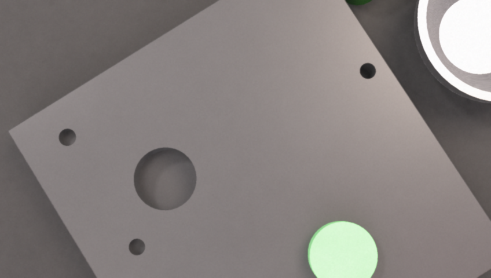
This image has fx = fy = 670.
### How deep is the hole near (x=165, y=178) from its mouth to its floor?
1.8 centimetres

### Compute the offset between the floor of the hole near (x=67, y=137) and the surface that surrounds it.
0.8 centimetres

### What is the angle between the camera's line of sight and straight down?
5 degrees

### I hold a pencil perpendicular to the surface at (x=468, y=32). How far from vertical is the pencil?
0 degrees

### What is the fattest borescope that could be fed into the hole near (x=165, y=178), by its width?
3.3 centimetres

